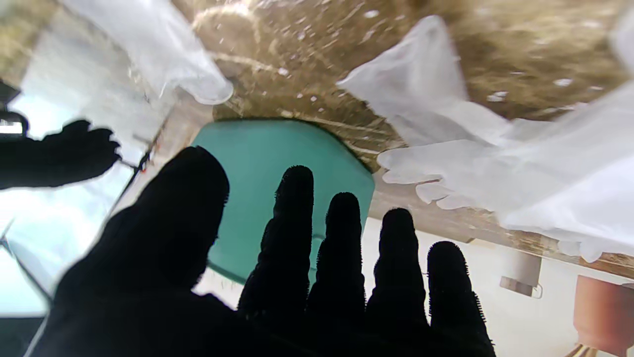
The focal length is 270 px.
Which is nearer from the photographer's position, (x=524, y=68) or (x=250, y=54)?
(x=524, y=68)

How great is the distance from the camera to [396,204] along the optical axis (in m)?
0.433

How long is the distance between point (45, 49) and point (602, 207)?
540 mm

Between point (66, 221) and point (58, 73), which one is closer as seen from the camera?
point (58, 73)

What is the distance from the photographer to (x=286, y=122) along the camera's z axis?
0.264m

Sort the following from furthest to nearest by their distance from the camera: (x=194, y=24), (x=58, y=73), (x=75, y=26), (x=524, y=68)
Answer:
(x=58, y=73) → (x=75, y=26) → (x=194, y=24) → (x=524, y=68)

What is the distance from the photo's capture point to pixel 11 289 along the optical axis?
1811mm

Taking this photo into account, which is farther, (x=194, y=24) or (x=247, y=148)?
(x=247, y=148)

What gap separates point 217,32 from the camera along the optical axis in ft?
0.595

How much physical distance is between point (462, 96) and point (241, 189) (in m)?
0.183

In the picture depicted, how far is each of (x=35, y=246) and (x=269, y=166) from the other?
2.463 metres

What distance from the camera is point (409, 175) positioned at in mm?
292

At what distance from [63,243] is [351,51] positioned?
7.660 ft

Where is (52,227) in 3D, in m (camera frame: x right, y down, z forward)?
(-1.838, 0.307, 1.826)

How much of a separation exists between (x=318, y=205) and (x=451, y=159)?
0.117 metres

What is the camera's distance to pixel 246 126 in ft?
0.946

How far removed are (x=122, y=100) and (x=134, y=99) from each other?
48 millimetres

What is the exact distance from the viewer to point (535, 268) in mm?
462

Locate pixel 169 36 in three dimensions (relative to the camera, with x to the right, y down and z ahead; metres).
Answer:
(-0.114, -0.110, 0.201)

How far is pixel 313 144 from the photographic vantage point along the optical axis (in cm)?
25.1

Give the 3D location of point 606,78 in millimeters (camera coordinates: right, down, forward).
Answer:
(124, -45, 114)

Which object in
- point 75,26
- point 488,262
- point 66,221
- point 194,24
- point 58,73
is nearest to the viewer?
point 194,24

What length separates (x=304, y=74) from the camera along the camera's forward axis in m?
0.191
